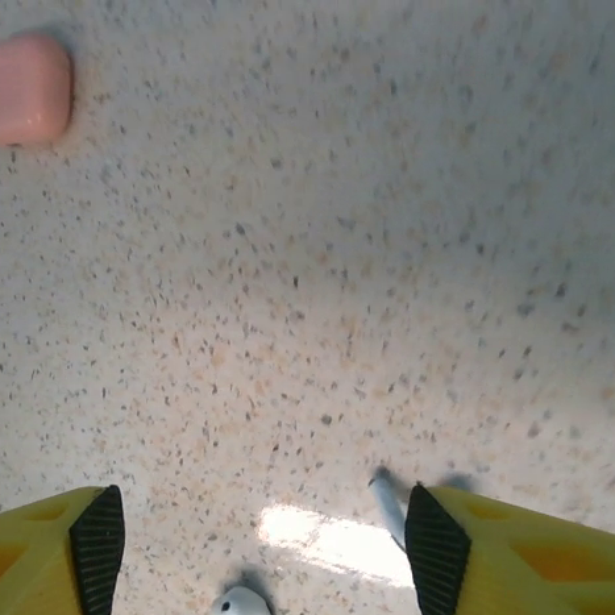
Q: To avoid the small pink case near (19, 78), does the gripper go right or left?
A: right
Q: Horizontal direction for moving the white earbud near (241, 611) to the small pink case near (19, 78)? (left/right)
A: left
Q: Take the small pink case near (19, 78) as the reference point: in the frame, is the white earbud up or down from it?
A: down
